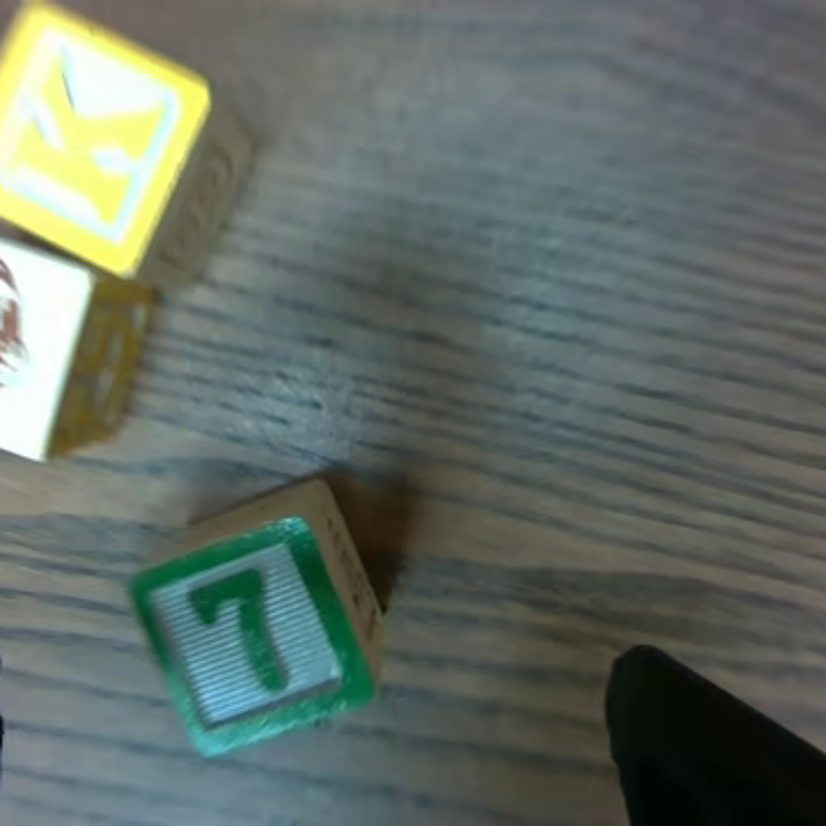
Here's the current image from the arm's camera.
Q: Please give the horizontal and the vertical move that line up the jaws with the cube at (3, 336).
A: Left 4.7 centimeters, up 3.6 centimeters
Q: How far ahead, along the approach direction, is the cube at (3, 336) from the gripper fingers?
A: Approx. 3.1 centimeters
